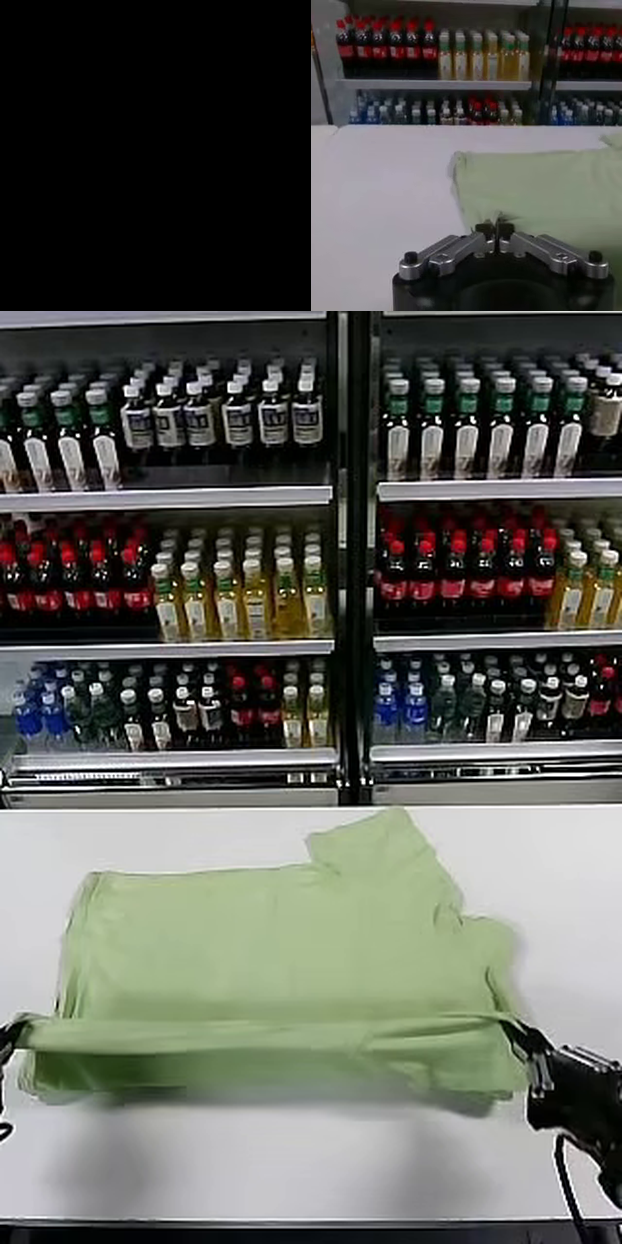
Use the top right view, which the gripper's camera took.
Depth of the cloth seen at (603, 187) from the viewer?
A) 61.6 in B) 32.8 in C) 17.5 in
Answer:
C)
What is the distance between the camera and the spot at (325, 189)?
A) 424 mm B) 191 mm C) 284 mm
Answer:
A)
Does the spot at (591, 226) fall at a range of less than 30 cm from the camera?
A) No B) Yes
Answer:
A)
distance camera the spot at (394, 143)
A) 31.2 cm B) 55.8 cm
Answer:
B)
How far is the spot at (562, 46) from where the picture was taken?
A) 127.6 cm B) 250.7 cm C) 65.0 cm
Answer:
A)
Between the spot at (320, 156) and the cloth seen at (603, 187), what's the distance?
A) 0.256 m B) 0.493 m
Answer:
B)
